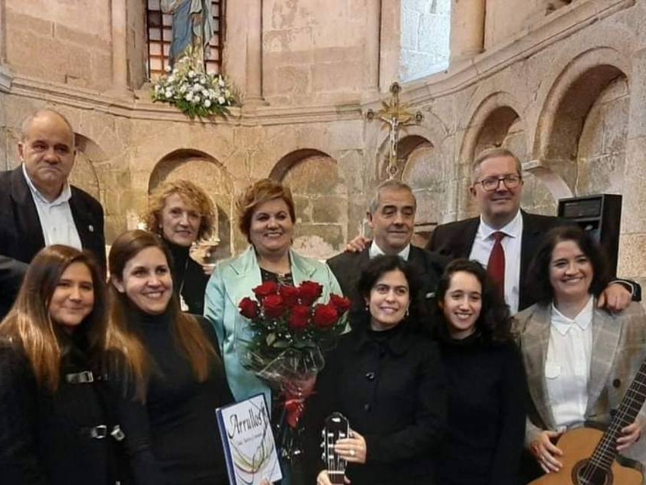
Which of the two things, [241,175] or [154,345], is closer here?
[154,345]

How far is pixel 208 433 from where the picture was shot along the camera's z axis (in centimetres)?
173

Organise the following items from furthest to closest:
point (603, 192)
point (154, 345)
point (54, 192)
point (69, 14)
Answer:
point (69, 14), point (603, 192), point (54, 192), point (154, 345)

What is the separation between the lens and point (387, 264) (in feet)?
6.15

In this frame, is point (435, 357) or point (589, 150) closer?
point (435, 357)

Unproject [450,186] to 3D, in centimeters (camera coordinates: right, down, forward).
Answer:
(119, -52, 556)

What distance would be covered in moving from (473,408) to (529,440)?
0.20 m

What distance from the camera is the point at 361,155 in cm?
671

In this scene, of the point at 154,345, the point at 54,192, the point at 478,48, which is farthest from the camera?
the point at 478,48

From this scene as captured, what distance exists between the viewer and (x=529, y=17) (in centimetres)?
460

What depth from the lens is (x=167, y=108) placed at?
672cm

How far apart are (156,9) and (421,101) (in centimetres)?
361

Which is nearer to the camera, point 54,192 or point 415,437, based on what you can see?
point 415,437

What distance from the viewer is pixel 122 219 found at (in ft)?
21.8

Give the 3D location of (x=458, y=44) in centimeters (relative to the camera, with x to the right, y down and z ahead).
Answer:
(124, -182, 551)

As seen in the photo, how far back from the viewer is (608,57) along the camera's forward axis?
3.73m

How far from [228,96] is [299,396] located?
5.73 m

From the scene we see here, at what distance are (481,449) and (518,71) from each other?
3553mm

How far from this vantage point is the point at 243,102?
23.4 ft

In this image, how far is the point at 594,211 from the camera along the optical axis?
9.53 feet

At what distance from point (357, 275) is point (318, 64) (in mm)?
5267

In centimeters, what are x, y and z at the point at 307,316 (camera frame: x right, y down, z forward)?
(-4, 19, 156)

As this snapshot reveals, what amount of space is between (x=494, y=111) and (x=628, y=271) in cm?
205
